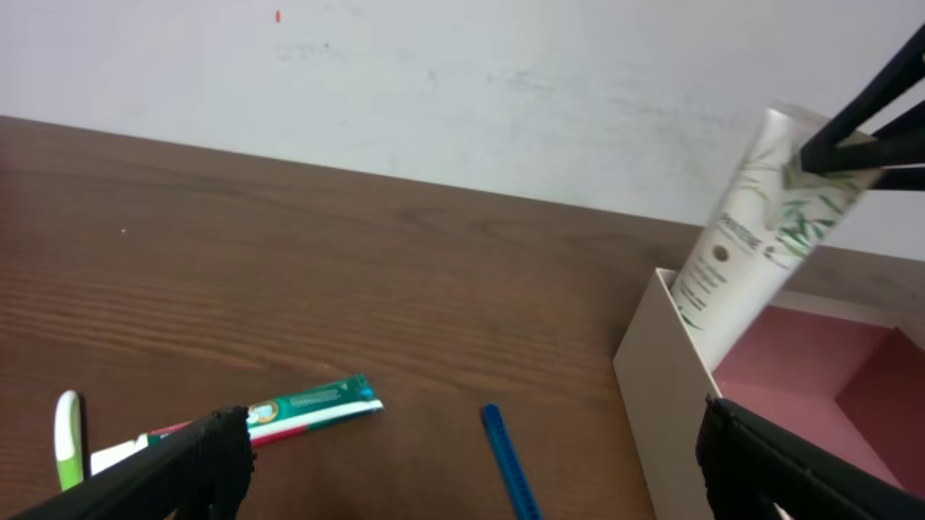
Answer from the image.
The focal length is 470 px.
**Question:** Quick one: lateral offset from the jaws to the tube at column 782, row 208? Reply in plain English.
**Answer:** Maybe 16.3 cm to the right.

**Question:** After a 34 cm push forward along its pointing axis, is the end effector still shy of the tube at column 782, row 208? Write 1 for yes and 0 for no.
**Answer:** 0

